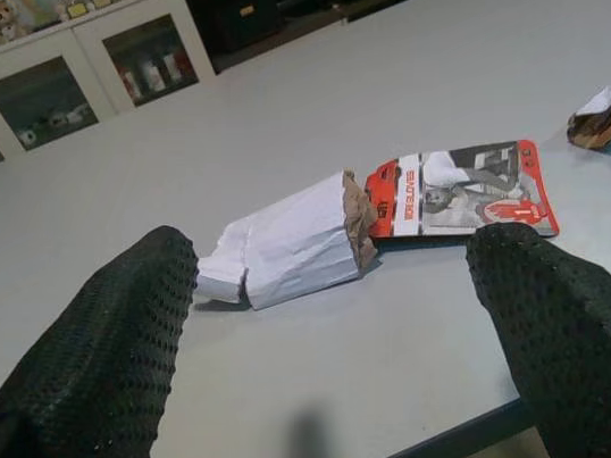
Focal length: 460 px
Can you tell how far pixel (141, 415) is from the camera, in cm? 7.2 centimetres.
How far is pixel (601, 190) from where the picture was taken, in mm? 214 millimetres.
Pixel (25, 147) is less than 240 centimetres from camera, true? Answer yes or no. Yes.
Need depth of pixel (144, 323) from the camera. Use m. 0.074 metres.
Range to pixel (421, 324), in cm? 18.2 centimetres.
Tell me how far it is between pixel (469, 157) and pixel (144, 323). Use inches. 8.2 inches.
